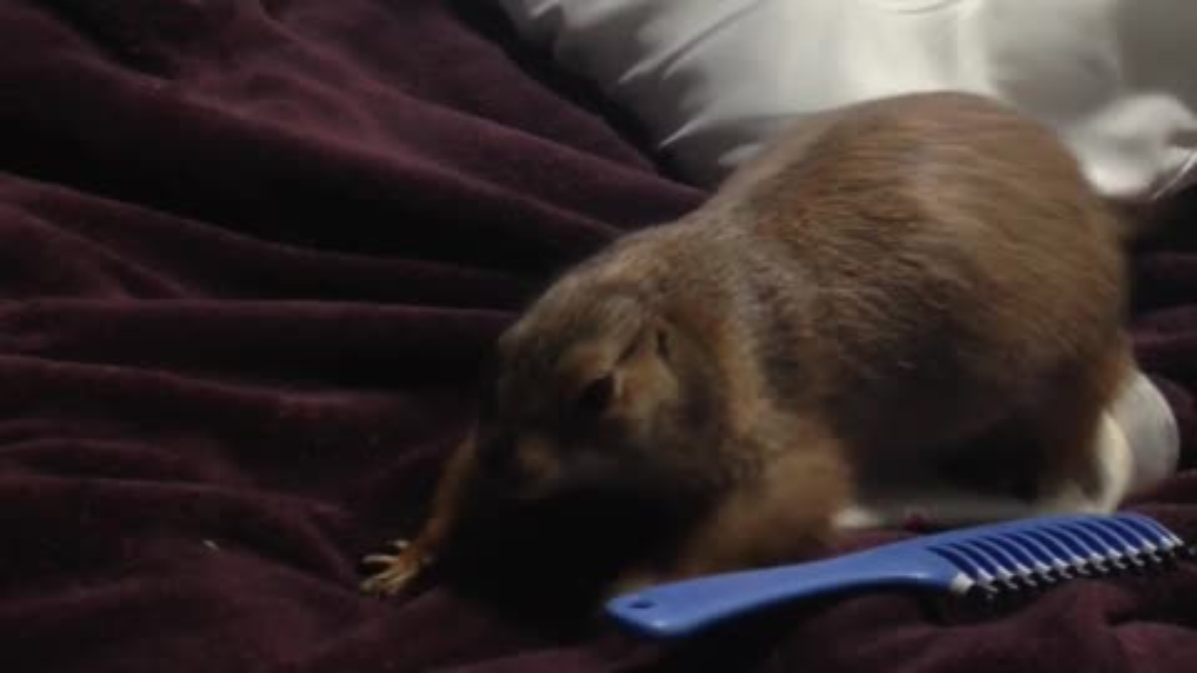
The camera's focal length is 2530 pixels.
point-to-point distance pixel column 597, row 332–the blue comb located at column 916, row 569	14 cm.
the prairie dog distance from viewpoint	96 cm.
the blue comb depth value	85 cm.
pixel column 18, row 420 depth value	91 cm.
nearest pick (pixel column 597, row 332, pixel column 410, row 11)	Pixel column 597, row 332.
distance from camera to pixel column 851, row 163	98 cm.
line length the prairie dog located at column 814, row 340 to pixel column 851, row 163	7 cm.
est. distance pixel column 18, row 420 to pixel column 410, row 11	36 cm.
